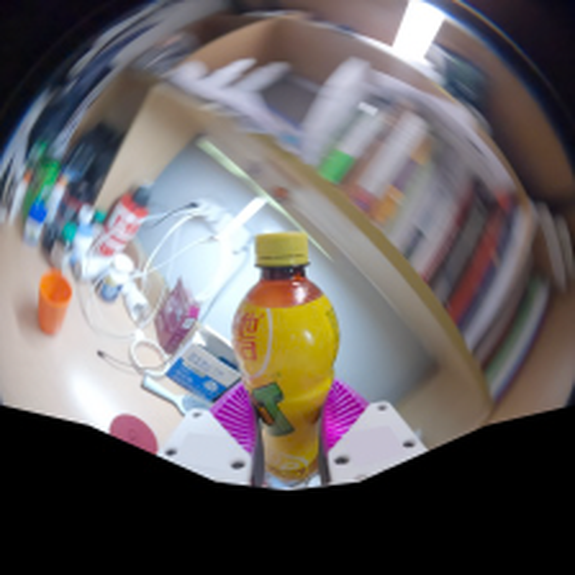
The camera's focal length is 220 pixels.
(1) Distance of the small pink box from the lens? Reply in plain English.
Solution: I'd say 459 millimeters.
